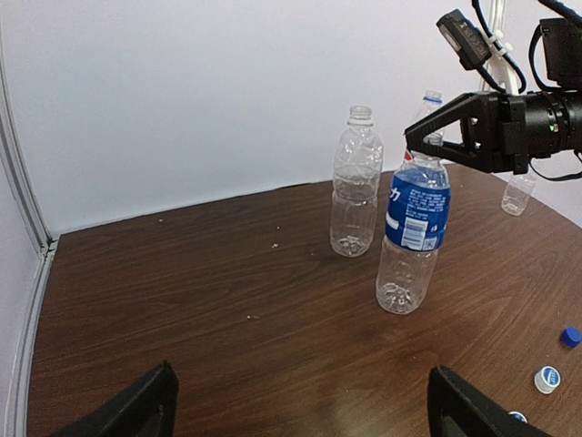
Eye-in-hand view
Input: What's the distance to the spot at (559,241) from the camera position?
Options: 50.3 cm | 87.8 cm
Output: 50.3 cm
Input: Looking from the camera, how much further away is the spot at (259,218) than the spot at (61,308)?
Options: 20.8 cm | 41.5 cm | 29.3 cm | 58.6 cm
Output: 20.8 cm
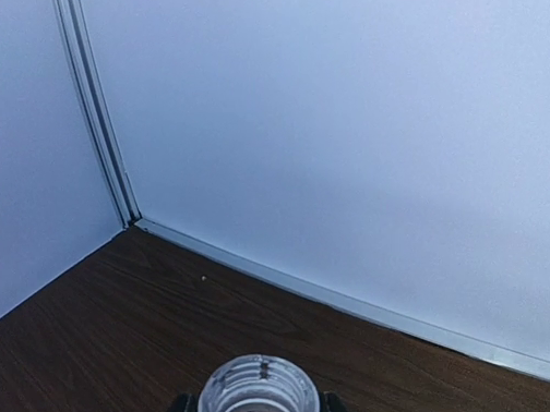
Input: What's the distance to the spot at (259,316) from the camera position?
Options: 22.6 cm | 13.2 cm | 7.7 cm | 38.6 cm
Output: 38.6 cm
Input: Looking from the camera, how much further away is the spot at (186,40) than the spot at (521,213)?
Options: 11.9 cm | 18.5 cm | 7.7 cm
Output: 11.9 cm
